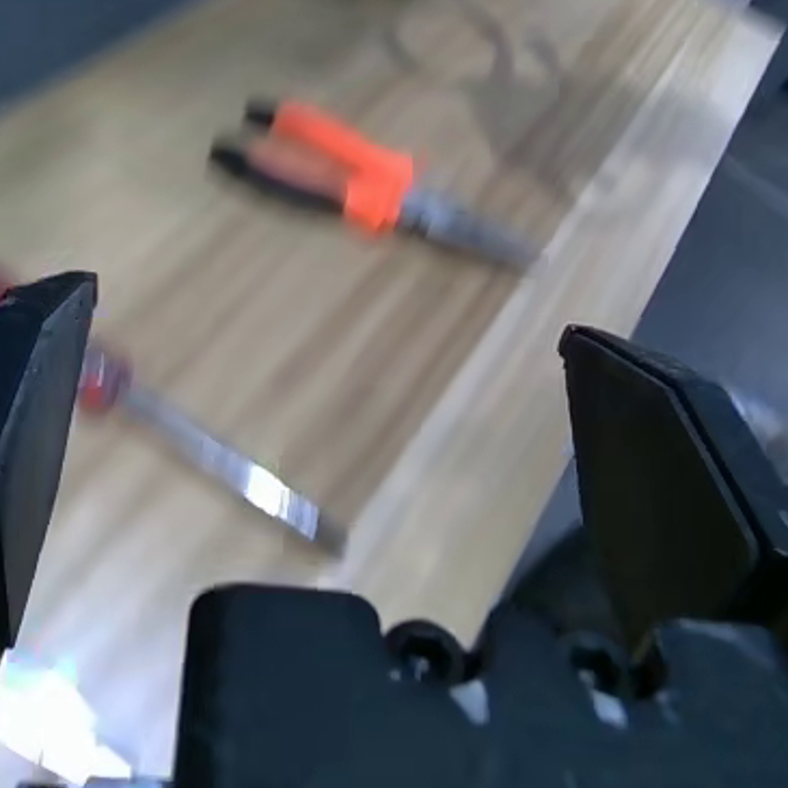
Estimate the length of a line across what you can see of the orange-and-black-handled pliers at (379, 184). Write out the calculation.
True size ~ 14.8 cm
Edge pixels: (242, 130), (529, 245)
Size in pixels = sqrt((529 - 242)**2 + (245 - 130)**2) = 309 px
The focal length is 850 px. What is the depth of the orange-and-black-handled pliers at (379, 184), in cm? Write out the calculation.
Depth = focal length * true size / size in pixels = 850 * 14.8 / 309 = 40.7 cm
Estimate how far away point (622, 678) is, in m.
0.062
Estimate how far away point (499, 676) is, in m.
0.059
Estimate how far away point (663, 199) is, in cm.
41.6
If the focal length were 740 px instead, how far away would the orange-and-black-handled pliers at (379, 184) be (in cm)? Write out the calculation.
Depth = focal length * true size / size in pixels = 740 * 14.8 / 309 = 35.4 cm
